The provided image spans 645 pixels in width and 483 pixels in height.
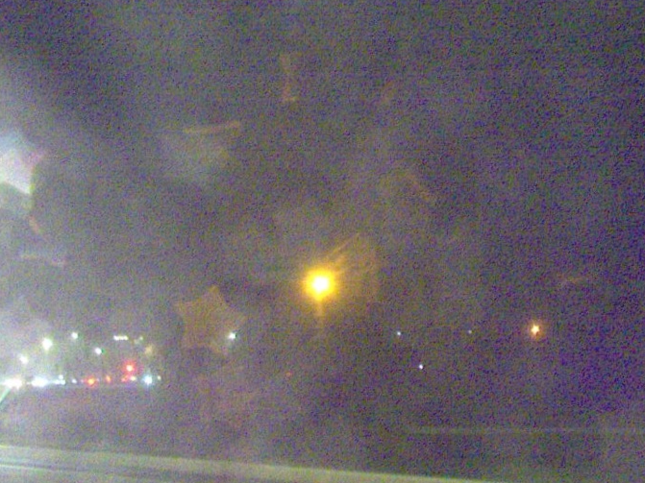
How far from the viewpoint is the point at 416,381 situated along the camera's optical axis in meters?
10.4

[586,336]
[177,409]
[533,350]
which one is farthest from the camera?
[177,409]

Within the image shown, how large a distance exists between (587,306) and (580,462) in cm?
250

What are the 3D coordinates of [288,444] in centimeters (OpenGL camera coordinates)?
(-46, -264, -1259)

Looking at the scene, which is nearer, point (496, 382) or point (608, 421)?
point (608, 421)

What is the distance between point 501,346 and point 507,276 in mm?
1635

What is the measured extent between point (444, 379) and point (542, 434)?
2.11 m

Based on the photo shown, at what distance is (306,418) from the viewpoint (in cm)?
1214

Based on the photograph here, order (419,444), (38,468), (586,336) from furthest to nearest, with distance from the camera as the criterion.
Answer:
(419,444), (586,336), (38,468)

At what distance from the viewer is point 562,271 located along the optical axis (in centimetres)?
1156

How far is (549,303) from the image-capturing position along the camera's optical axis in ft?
37.1

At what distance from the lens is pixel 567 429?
28.6ft

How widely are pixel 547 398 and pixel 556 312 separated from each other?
2038 millimetres

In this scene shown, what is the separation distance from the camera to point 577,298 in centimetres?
1156

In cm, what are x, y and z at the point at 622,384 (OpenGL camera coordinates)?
(296, -139, -951)

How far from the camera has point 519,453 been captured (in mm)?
9540

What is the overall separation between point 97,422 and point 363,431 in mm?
3925

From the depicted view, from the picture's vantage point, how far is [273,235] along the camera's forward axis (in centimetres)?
1158

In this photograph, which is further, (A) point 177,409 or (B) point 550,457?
(A) point 177,409

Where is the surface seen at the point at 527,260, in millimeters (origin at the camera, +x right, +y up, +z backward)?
(2466, -243, -11773)

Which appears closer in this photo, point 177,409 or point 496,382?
point 496,382

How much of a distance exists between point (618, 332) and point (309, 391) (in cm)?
366

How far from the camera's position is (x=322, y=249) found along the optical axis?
11.9 m
